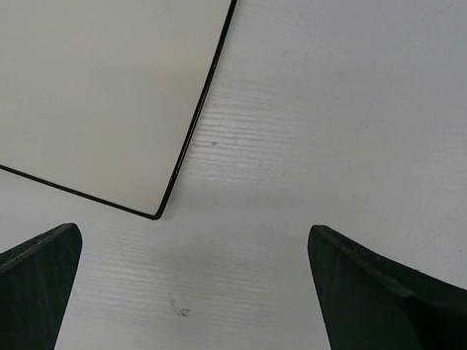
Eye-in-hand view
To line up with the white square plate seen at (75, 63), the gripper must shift left.
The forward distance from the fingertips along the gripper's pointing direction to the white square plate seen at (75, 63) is 17 cm.
